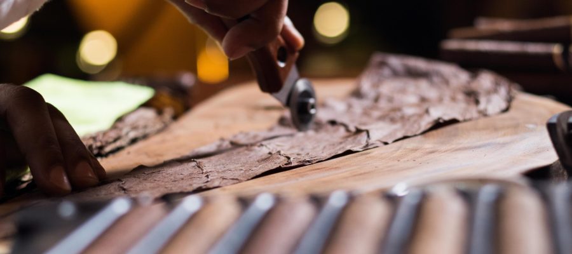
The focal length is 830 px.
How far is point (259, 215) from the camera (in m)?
0.437
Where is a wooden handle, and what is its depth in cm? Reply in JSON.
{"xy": [271, 62], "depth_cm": 63.2}
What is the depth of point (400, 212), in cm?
43.3
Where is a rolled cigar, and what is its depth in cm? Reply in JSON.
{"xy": [504, 54], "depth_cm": 102.0}
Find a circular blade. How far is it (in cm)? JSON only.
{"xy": [302, 105], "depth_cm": 66.8}
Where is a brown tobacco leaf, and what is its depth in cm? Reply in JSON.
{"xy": [336, 126], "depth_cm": 66.9}
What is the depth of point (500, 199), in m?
0.432
